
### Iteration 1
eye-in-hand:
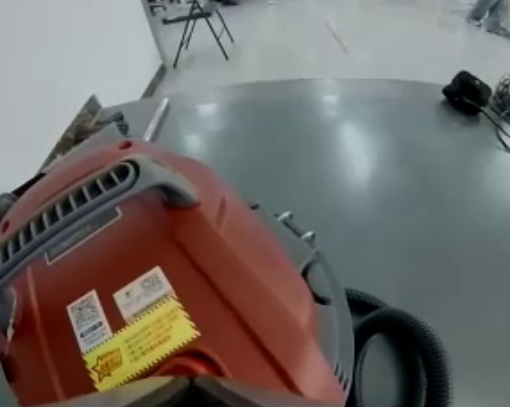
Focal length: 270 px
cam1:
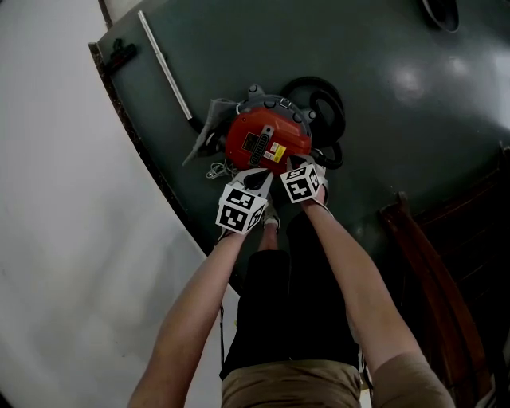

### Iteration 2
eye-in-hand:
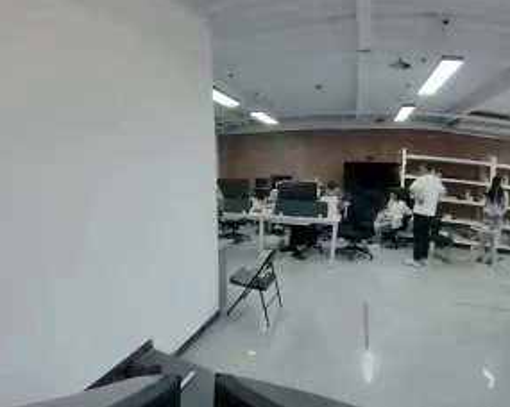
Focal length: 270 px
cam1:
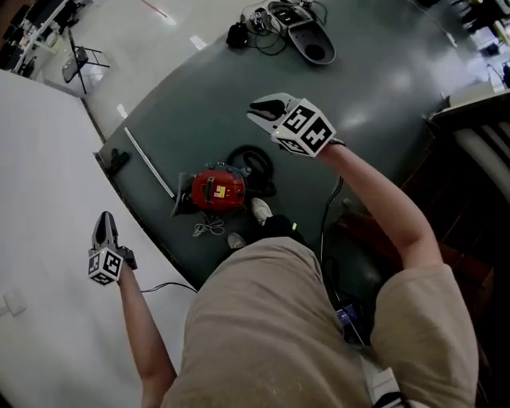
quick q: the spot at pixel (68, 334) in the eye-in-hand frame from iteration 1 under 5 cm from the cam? no
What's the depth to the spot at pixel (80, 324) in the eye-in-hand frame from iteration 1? Close to 12.0 cm.
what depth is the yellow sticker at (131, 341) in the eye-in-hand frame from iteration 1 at Depth: 11.7 cm.
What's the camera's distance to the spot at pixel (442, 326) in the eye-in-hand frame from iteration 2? I'd estimate 256.0 cm.
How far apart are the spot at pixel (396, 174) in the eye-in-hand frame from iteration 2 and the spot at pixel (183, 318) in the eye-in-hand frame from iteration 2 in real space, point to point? Best guess: 535.5 cm.
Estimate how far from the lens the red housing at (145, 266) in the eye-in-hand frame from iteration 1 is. 14.0 cm from the camera.
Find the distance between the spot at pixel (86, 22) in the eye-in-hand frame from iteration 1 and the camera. 109.6 cm.
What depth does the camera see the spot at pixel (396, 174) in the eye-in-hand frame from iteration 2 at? The camera is 566.7 cm from the spot at pixel (396, 174) in the eye-in-hand frame from iteration 2.
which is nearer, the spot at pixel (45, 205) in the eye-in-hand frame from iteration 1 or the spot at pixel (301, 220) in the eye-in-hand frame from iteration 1 The spot at pixel (45, 205) in the eye-in-hand frame from iteration 1, it seems.
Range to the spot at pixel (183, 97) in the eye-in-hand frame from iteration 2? 193.2 cm from the camera.
